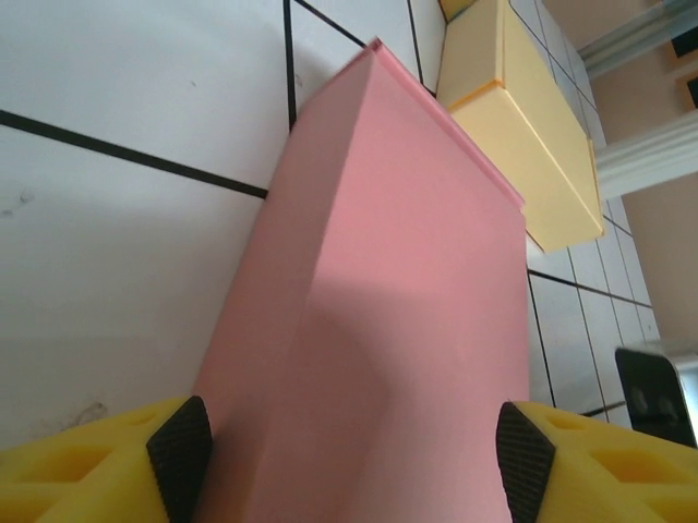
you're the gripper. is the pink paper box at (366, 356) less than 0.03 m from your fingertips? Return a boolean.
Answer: True
